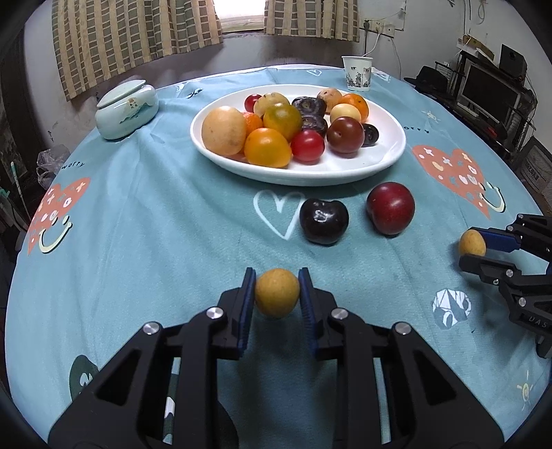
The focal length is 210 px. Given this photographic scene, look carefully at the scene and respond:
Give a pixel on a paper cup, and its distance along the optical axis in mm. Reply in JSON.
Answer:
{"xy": [357, 73], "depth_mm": 356}

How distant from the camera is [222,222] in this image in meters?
0.16

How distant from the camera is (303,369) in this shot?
9.8 cm

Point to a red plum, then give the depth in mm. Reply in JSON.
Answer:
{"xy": [391, 208], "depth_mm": 135}

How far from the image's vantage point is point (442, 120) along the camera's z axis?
0.30 meters

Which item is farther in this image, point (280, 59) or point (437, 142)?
point (280, 59)

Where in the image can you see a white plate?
(376, 162)

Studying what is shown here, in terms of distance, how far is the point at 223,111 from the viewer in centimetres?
16.4

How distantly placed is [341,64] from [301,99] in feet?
3.26

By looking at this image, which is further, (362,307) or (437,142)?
(437,142)

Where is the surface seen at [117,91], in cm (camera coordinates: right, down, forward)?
(-28.8, -23.1, 25.1)

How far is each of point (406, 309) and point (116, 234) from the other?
9.62 inches

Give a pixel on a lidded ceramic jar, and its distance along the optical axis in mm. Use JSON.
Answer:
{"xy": [126, 109], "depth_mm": 258}

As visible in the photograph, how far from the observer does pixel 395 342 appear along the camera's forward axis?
0.189ft

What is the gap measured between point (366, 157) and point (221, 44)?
982 mm

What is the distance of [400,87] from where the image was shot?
41.9 centimetres

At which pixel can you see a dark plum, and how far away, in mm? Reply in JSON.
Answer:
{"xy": [323, 221], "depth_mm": 140}

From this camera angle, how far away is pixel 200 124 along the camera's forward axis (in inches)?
8.82

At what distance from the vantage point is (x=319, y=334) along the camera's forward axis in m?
0.07

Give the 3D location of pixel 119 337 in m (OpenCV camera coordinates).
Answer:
(-0.109, 0.082, 0.100)

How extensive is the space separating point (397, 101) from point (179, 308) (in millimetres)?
507

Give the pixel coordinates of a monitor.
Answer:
[490,90]

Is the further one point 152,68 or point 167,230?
point 152,68
